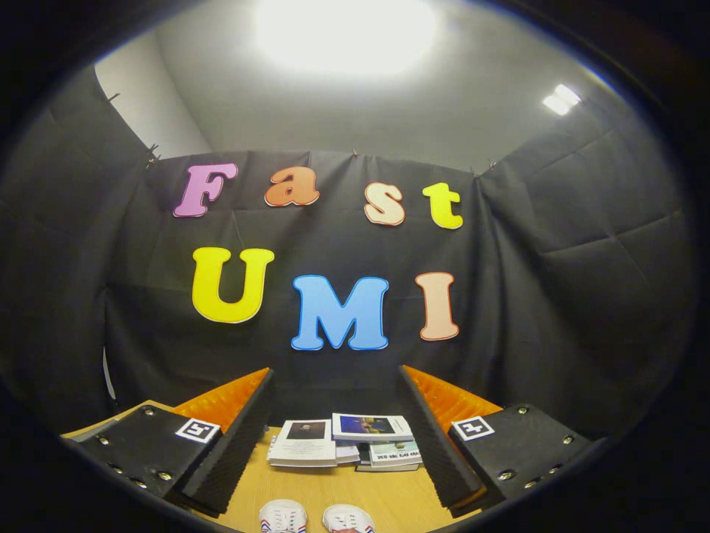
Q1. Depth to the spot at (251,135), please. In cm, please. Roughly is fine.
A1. about 221 cm

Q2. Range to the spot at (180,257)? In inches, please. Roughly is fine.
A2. about 32 in

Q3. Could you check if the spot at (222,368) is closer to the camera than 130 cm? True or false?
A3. true

